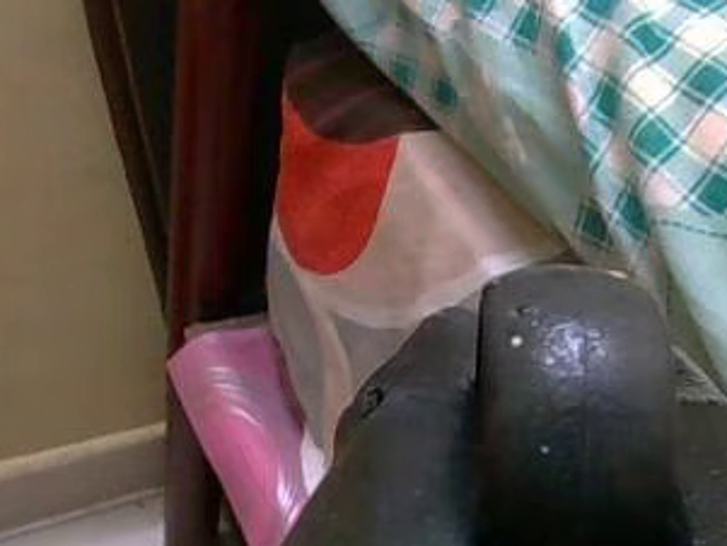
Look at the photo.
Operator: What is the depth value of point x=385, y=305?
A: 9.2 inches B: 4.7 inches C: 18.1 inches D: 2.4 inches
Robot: C
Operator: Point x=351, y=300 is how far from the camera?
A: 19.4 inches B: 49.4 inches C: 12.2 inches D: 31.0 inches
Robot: A
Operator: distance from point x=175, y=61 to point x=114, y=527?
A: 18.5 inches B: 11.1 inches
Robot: A
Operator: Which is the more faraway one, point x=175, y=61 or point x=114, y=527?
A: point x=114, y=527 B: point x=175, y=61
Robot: A
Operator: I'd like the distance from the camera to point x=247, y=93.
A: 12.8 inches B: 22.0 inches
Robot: B
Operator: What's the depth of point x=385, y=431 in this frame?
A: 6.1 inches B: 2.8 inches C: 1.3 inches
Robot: B
